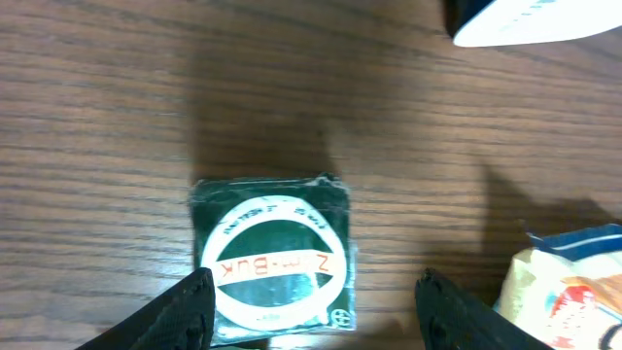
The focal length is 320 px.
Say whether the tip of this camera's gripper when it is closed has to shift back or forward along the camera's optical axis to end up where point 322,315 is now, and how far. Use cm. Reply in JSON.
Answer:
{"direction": "forward", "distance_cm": 3.0}

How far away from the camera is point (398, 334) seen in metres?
0.163

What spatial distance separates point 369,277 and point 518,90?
12.0 centimetres

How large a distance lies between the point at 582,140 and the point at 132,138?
0.223 metres

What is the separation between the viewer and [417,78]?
14.6 cm

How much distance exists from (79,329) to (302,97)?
137 millimetres

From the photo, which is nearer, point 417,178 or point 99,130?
point 99,130

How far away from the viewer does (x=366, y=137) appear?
0.145m

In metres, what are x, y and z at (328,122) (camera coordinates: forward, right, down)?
(0.141, 0.007, -0.024)

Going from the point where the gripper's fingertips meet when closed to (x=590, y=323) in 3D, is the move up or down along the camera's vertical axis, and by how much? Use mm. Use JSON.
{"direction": "down", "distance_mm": 23}

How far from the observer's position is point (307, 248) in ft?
0.388

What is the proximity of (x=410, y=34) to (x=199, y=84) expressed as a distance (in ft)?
0.313

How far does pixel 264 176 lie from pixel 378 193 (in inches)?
2.13

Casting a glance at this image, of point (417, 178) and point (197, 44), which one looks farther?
point (417, 178)

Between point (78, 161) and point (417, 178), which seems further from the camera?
point (417, 178)

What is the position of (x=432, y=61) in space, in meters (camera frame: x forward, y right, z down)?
(0.147, 0.056, -0.053)

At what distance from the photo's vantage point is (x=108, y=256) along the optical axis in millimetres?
131

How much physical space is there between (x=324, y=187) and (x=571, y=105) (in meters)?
0.147

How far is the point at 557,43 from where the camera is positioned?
158 millimetres

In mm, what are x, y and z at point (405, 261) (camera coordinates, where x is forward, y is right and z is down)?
(158, 46, 43)

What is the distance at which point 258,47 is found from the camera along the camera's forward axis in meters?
0.131

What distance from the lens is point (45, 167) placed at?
0.122 metres

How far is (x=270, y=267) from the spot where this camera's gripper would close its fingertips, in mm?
28

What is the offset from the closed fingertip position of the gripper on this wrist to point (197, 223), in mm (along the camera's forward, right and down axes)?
(19, -41, -17)

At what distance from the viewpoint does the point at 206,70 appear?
12.8 cm
